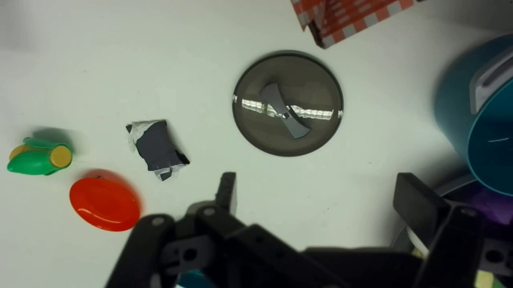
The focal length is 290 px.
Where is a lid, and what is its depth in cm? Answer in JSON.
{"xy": [287, 94], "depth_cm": 29.3}
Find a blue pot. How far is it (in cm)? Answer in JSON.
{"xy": [474, 93], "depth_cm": 19.8}
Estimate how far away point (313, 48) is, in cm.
26.9
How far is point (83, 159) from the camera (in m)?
0.373
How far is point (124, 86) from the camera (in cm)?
31.5
